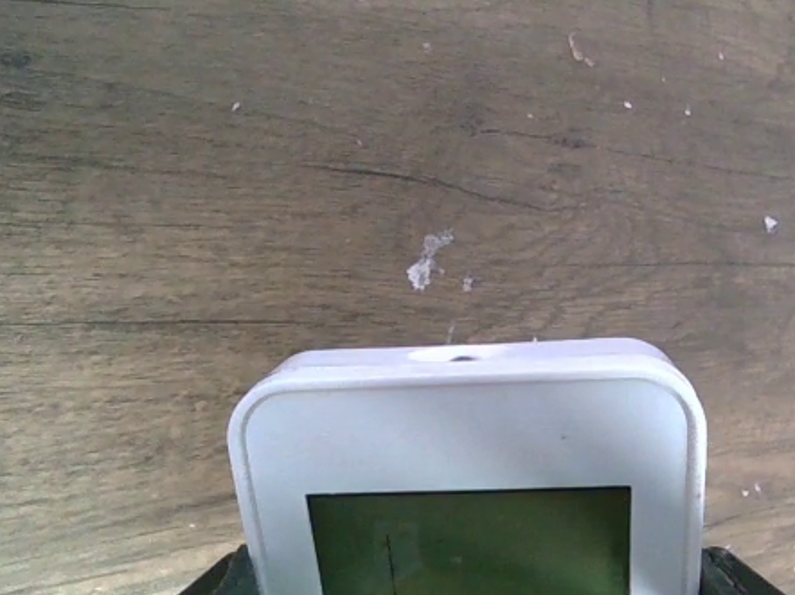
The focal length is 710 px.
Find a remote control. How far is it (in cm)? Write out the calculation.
Pixel: (470, 529)
Endpoints: (250, 550), (698, 550)
Span in the image = 698 − 250 = 448 px
Actual span ≈ 5.3 cm
Depth = focal length × actual span / span in the image = 710 × 5.3 / 448 = 8.4 cm
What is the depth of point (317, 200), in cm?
20.3
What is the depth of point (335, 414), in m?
0.078
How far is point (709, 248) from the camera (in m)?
0.293
